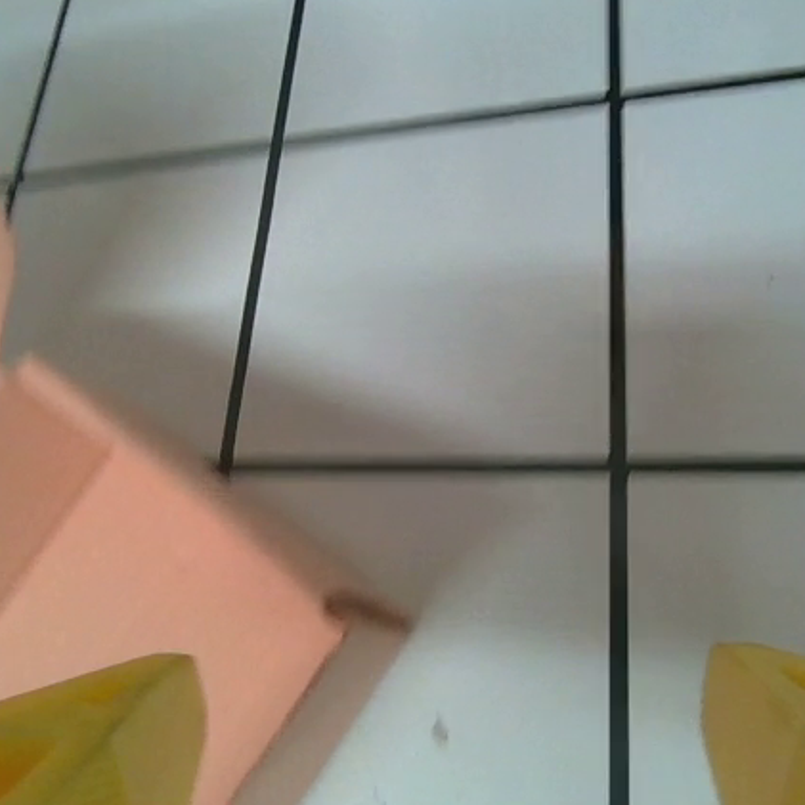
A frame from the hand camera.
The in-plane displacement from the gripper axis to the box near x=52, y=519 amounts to 4.1 in left and 1.7 in down.
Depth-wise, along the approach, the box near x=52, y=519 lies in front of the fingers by 3.9 in.
